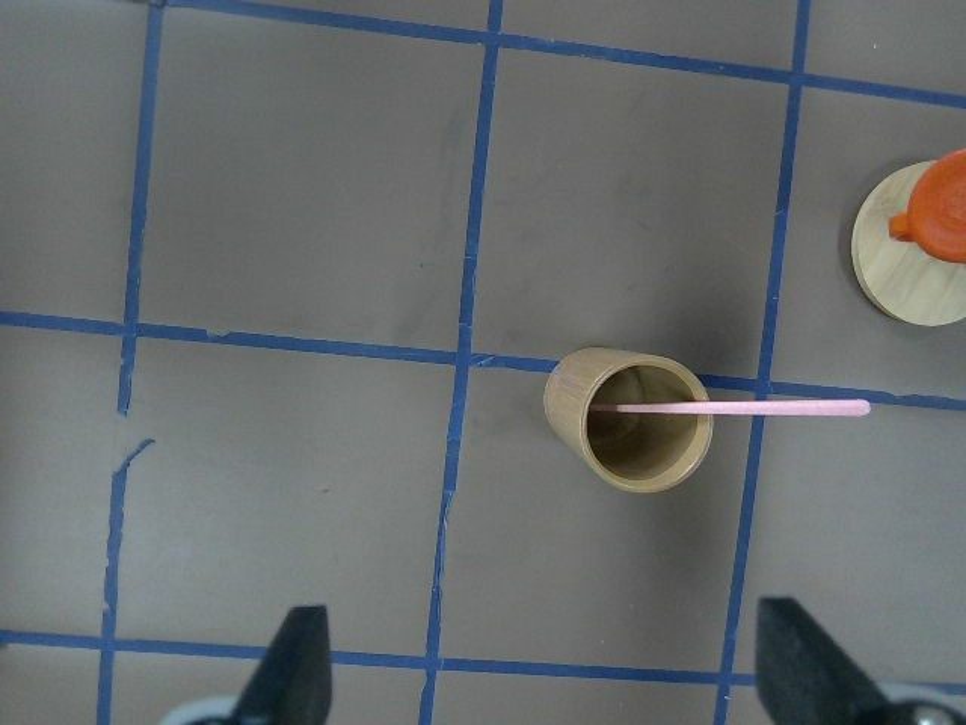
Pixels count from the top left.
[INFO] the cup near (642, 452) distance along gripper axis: 0.317 m
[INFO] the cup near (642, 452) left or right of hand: right
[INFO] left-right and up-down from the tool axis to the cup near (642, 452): right 0.094 m, down 0.033 m
